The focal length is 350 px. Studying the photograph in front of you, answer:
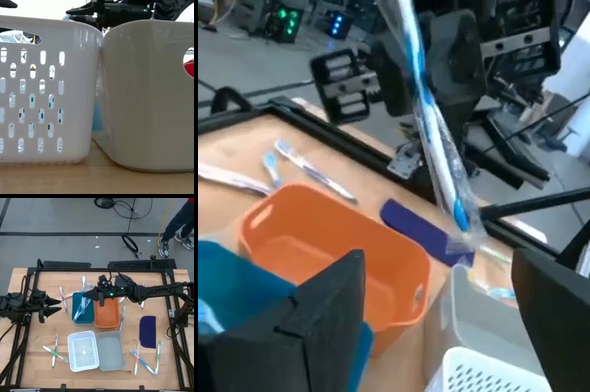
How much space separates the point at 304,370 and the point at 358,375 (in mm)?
246

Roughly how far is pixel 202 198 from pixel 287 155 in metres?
0.208

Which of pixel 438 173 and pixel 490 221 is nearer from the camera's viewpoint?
pixel 438 173

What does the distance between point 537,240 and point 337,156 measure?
1.645 feet

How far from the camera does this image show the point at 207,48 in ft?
11.095

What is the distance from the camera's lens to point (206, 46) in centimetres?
341.9

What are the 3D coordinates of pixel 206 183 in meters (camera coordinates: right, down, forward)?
(-0.256, -0.017, 0.486)

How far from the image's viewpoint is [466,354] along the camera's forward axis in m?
0.321

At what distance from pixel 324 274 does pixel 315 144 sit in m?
0.684

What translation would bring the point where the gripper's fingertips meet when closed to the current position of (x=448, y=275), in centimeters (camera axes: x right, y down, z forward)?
(5.5, 8.0, 32.9)

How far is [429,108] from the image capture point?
0.195 meters

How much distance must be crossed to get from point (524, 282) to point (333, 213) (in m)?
0.373

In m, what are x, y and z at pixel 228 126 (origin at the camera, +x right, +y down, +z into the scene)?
(-0.296, -0.123, 0.636)

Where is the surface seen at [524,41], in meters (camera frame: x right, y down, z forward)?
(0.092, -0.109, 0.246)

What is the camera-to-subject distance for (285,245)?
452 millimetres

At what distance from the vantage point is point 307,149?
2.322ft

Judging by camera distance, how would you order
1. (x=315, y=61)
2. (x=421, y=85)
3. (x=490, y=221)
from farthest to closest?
(x=490, y=221)
(x=315, y=61)
(x=421, y=85)

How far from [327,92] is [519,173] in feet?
3.060

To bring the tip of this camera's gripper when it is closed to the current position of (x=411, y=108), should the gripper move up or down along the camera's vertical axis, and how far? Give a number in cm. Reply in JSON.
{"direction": "up", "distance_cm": 8.2}

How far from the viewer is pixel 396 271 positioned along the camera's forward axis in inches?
18.22

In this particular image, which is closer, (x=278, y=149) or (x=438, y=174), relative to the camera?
(x=438, y=174)

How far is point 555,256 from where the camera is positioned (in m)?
0.803

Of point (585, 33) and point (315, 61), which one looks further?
point (585, 33)

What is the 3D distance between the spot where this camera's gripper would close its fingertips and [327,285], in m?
0.041

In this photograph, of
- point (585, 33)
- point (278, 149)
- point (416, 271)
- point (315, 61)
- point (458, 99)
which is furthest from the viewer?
point (585, 33)

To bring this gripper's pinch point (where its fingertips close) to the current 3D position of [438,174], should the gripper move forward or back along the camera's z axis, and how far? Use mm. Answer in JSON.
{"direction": "forward", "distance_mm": 91}

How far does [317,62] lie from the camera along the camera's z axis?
276mm
